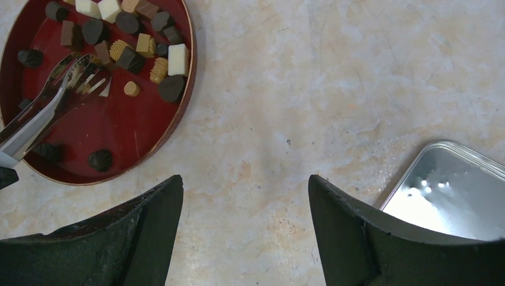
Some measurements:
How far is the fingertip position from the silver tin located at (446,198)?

Around 20.4 centimetres.

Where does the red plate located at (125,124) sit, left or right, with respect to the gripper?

Left.

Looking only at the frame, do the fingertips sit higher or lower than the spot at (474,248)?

Higher.

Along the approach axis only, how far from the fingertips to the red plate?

Around 15.1 centimetres.

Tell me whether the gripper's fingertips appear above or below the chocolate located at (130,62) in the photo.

Below.

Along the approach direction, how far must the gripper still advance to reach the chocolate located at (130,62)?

Around 19.4 centimetres.

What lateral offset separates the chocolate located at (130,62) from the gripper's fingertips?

14.2 centimetres to the left.

